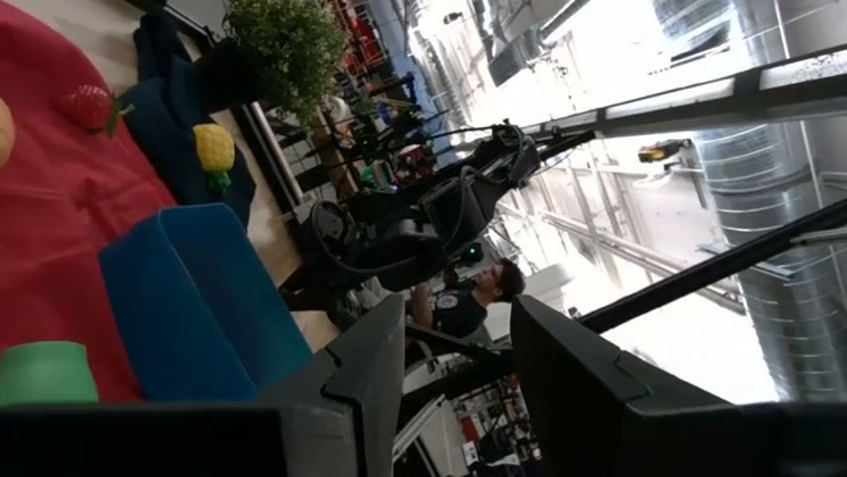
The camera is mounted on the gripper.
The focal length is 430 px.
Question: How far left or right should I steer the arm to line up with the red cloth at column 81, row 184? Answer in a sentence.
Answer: I need to move sideways to line up with the red cloth at column 81, row 184, and the move is 25.4 centimetres to the left.

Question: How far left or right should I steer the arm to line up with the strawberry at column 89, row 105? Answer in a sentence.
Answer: I need to move sideways to line up with the strawberry at column 89, row 105, and the move is 27.0 centimetres to the left.

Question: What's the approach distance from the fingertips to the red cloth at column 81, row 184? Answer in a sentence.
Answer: The forward distance from the fingertips along the approach axis to the red cloth at column 81, row 184 is 19.7 centimetres.

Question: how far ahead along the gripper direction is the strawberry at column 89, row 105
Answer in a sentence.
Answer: To be level with the strawberry at column 89, row 105, the gripper must still advance 24.5 centimetres.

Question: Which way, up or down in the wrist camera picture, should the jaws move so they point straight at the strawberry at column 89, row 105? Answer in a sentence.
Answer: Aiming the end effector at the strawberry at column 89, row 105 requires, in the camera image, a move up.

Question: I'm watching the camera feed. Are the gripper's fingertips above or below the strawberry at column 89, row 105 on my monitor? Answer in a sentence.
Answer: The gripper's fingertips appear below the strawberry at column 89, row 105 in the shot.

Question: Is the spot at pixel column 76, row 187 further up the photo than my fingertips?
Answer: Yes.

